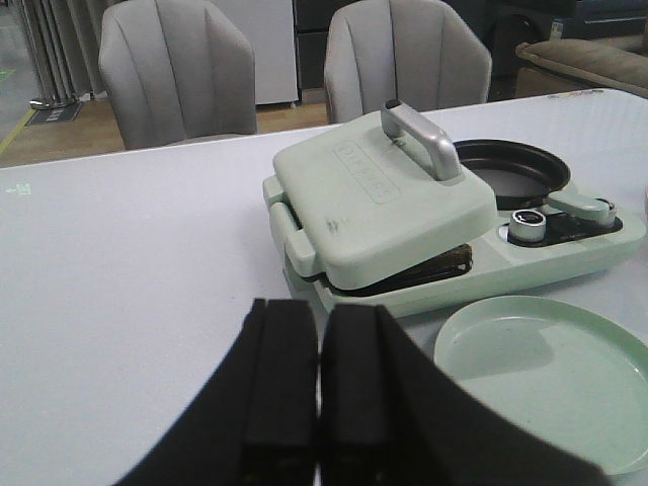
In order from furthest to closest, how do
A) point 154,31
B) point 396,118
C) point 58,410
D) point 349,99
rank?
point 154,31 → point 349,99 → point 396,118 → point 58,410

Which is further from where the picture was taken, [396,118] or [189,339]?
[396,118]

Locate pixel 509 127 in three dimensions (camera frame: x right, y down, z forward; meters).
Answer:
(0.343, -0.174, 0.927)

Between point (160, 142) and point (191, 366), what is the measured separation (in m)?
1.382

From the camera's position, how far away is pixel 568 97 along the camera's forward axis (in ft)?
3.494

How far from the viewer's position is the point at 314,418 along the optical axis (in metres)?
0.076

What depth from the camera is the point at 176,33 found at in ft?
5.390

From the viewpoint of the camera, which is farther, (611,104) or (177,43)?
(177,43)

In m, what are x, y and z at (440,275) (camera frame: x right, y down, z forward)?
(0.105, 0.050, 0.452)

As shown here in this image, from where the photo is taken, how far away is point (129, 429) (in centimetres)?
39.5

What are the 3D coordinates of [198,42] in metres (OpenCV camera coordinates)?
(-0.418, -0.592, 1.657)

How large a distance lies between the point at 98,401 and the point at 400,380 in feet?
1.360

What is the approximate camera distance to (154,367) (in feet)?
1.479

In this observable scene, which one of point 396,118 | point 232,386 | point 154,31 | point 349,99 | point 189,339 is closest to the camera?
point 232,386

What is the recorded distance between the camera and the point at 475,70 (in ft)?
4.537

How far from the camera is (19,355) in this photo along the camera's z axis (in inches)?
18.48

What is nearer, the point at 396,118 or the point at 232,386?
the point at 232,386

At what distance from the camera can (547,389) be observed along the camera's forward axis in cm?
40.6

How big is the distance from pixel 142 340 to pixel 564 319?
1.313 feet

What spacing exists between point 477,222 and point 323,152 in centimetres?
21.0

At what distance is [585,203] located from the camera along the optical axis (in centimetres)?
48.0

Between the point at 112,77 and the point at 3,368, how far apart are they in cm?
122.7

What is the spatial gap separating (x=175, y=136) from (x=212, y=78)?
236 millimetres
